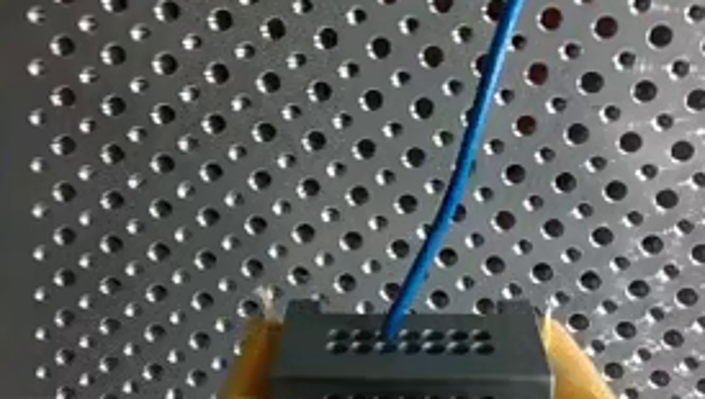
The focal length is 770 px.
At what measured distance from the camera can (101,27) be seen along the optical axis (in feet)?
0.997

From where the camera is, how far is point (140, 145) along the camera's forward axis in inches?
12.54

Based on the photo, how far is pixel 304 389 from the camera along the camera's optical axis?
0.112 m

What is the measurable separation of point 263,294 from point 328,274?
0.097ft

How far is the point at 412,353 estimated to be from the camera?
11.3cm

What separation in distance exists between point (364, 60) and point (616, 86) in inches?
3.74

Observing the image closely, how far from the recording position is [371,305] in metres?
0.336

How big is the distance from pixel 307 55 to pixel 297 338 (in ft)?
0.642

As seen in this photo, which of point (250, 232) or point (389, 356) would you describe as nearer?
point (389, 356)

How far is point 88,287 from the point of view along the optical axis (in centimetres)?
34.4

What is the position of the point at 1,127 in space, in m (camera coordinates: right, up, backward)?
(-0.141, 0.029, -0.324)

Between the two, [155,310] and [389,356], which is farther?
[155,310]

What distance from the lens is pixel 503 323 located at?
0.388ft

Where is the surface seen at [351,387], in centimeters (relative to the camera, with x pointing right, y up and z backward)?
(0.0, -2.7, -11.1)

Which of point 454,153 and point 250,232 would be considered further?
point 250,232

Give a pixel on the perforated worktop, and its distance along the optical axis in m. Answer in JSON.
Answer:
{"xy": [171, 160], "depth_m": 0.325}

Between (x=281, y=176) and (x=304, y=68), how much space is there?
45 mm

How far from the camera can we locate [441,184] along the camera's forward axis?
0.315 m
